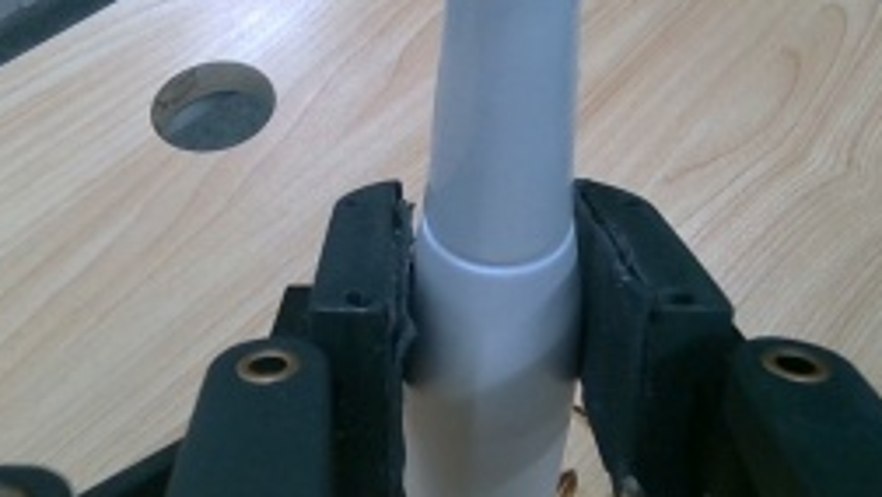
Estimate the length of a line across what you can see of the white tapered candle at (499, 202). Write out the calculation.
True size ≈ 1.7 cm
Endpoints: (425, 198), (572, 206)
Size in pixels = √((572 − 425)² + (206 − 198)²) = 147 px
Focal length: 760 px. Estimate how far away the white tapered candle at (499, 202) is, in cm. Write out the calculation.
Depth = focal length × true size ÷ size in pixels = 760 × 1.7 ÷ 147 = 8.8 cm
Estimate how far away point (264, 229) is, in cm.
26.9
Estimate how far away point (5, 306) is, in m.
0.251
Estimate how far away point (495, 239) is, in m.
0.087
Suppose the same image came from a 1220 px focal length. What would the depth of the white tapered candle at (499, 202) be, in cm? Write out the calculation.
Depth = focal length × true size ÷ size in pixels = 1220 × 1.7 ÷ 147 = 14.1 cm
